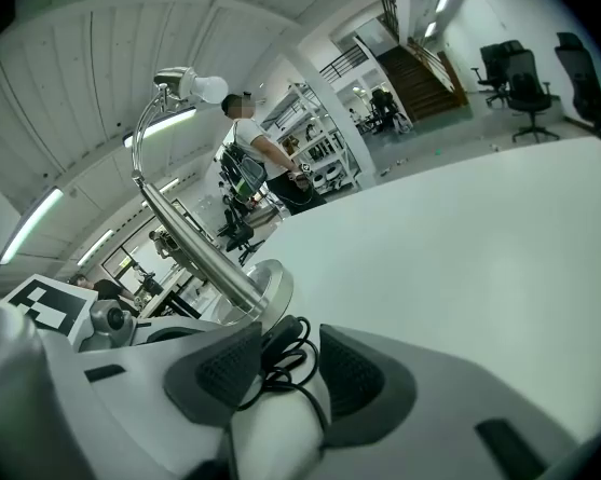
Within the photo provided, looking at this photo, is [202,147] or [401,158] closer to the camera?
[401,158]

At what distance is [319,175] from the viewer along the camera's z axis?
3.099 meters

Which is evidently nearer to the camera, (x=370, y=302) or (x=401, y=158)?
(x=370, y=302)

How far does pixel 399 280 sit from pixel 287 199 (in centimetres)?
127.2

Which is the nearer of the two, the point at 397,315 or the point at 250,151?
the point at 397,315

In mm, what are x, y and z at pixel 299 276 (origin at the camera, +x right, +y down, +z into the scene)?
(-1, 56, 246)

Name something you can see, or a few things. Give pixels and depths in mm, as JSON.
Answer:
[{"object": "person", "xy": [253, 151], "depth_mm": 1120}]

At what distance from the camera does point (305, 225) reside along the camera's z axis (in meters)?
0.388

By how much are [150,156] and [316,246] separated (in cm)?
421.9

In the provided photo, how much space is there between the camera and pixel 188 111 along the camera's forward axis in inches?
69.36

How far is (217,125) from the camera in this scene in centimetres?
341.7

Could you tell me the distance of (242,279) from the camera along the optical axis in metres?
0.214

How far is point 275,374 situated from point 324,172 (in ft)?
10.627

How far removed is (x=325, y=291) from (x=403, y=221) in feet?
0.462

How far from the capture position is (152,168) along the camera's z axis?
284.8 centimetres

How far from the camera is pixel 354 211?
11.85 inches

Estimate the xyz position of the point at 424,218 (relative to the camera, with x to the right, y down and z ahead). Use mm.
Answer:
(159, -29, 185)

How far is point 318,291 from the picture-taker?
0.653ft
